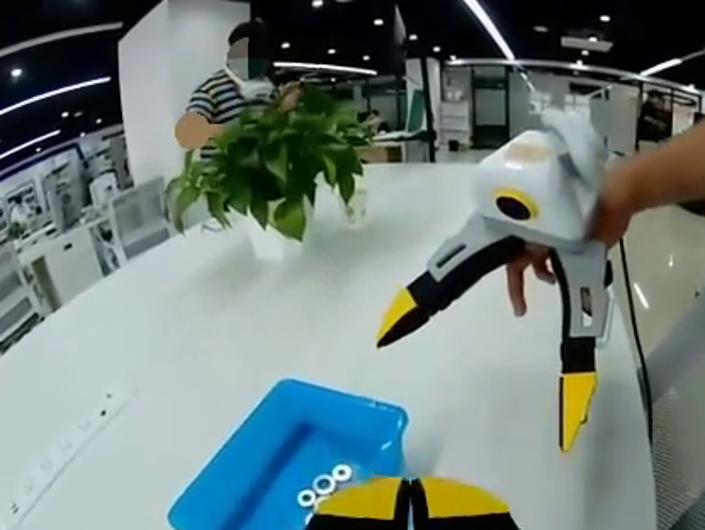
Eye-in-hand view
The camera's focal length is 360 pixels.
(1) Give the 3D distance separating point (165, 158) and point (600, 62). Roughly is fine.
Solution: Roughly 623 cm in a straight line.
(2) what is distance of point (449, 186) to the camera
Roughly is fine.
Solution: Close to 119 cm.
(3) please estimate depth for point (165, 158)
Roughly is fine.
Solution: Somewhere near 295 cm.
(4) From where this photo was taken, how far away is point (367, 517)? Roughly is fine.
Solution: Roughly 7 cm.
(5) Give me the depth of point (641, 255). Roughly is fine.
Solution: Maybe 227 cm.
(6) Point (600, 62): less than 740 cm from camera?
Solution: yes
